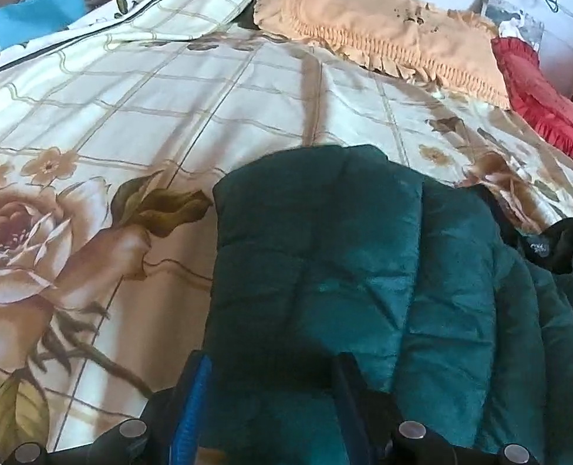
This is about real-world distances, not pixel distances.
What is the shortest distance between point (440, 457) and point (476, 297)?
103mm

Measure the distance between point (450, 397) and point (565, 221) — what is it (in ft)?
1.037

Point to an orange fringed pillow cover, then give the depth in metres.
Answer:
(380,29), 0.733 metres

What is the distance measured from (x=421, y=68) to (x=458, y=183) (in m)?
0.529

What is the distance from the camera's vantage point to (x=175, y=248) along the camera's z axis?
22.4 cm

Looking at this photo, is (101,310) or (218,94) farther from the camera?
(218,94)

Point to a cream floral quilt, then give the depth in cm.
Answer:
[40, 187], 24.5 cm

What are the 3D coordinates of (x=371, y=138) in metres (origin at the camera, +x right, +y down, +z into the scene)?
(0.093, -0.105, 0.379)

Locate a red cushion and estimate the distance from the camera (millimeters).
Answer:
[545, 99], 731 millimeters

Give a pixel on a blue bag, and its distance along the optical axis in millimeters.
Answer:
(40,17), 558 millimeters

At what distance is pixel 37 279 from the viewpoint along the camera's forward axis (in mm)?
190

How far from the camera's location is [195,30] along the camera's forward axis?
25.13 inches

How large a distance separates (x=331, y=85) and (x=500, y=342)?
0.370m

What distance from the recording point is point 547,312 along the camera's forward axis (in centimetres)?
15.4

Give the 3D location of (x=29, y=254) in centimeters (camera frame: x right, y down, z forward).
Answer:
(-17.5, 1.0, 20.1)

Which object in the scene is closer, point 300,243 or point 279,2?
point 300,243

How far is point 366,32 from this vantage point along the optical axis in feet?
2.411

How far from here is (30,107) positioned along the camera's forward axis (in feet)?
1.071

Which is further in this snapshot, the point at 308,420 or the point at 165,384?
the point at 165,384

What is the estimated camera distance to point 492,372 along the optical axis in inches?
5.14

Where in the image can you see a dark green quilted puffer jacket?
(392, 304)

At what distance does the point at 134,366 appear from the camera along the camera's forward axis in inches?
6.54
